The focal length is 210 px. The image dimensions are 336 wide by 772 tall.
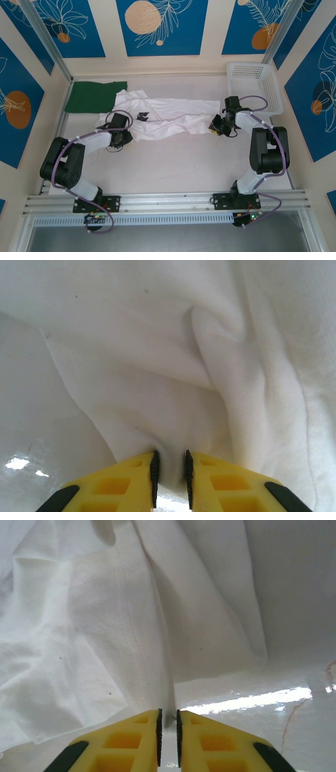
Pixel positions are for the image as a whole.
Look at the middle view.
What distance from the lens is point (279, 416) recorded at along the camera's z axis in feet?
0.292

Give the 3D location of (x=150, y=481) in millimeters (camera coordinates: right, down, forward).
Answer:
(-7, 36, 77)

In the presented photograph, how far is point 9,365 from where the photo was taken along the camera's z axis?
0.256 ft

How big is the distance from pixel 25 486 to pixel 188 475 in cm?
6.8

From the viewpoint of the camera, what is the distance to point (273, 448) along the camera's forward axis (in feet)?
0.303

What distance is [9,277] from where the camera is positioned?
7.5 centimetres

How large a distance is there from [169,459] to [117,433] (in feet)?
0.084

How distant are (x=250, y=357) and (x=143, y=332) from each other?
45 mm

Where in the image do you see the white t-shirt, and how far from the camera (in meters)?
[173,365], 0.089 meters

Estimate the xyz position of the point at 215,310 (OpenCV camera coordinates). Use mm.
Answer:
(19, -30, 82)

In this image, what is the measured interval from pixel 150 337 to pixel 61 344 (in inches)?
1.40

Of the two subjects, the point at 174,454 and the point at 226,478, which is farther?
the point at 174,454

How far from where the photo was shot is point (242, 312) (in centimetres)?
8.3

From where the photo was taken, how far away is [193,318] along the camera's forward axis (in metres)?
0.084

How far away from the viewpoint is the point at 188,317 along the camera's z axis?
85 mm

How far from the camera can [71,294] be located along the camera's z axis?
0.080 meters
